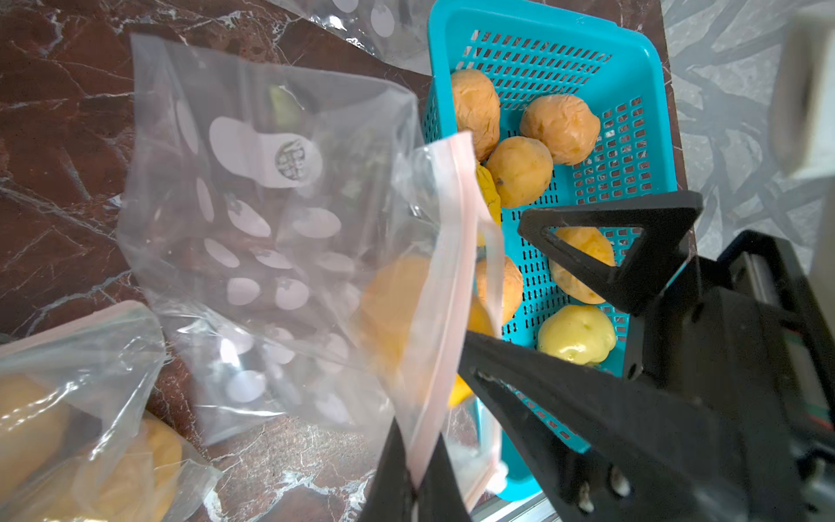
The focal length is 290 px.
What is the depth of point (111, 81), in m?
0.215
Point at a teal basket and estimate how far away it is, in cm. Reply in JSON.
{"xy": [543, 49], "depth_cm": 26.5}
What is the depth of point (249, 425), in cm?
24.2
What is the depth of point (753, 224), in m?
0.475
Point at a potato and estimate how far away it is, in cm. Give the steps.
Position in the image: (558, 120)
Edge pixels: (534, 100), (591, 152)
Apparent size = √((591 - 534)² + (152 - 100)²) = 77 px
Actual size ≈ 8.5 cm
Distance from the camera = focal length · actual size / apparent size = 290 · 8.5 / 77 = 32.0 cm
